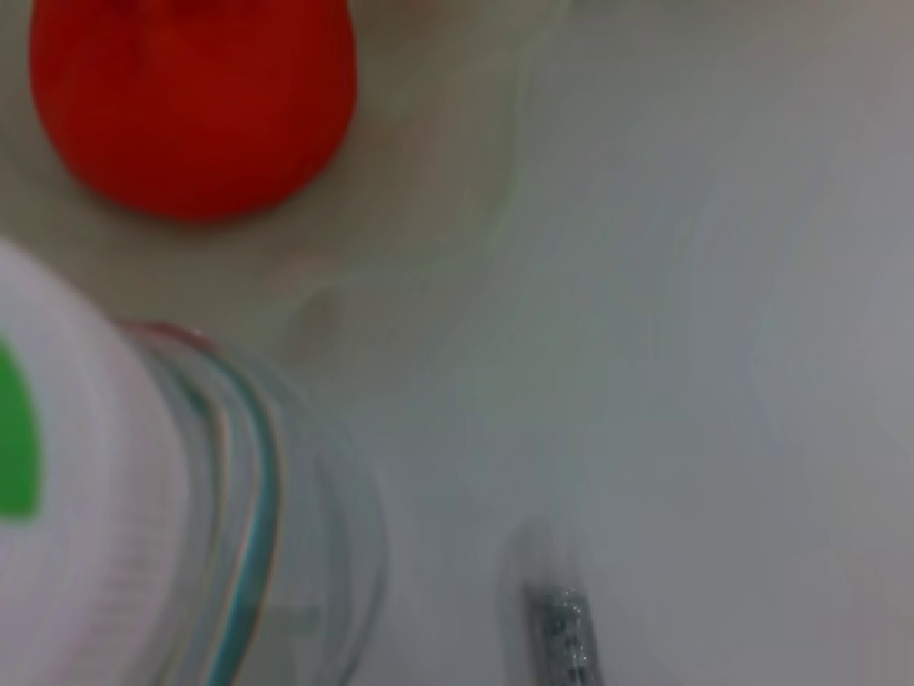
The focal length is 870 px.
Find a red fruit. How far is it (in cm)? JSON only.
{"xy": [194, 110], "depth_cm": 19.3}
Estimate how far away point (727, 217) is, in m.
0.255
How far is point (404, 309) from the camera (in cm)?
23.6
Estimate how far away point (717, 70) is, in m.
0.271
